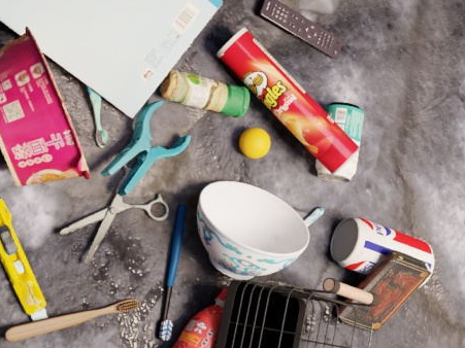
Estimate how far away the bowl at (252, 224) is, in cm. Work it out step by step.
Edges: (197, 230), (309, 230)
Real span across the view ≈ 13.8 cm
Span in the image = 309 − 197 = 112 px
Focal length ≈ 950 px
Depth = focal length × real span / span in the image = 950 × 13.8 / 112 = 117.1 cm
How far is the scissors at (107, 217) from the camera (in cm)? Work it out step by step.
Edges: (82, 259), (169, 210)
Real span across the view ≈ 12.0 cm
Span in the image = √((169 − 82)² + (259 − 210)²) = 100 px
Depth = focal length × real span / span in the image = 950 × 12.0 / 100 = 114.0 cm
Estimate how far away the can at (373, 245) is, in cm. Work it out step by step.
Edges: (331, 236), (433, 270)
Real span across the view ≈ 14.7 cm
Span in the image = √((433 − 331)² + (270 − 236)²) = 108 px
Depth = focal length × real span / span in the image = 950 × 14.7 / 108 = 129.3 cm
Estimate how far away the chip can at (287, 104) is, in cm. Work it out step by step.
Edges: (229, 39), (356, 172)
Real span across the view ≈ 23.6 cm
Span in the image = √((356 − 229)² + (172 − 39)²) = 184 px
Depth = focal length × real span / span in the image = 950 × 23.6 / 184 = 121.8 cm
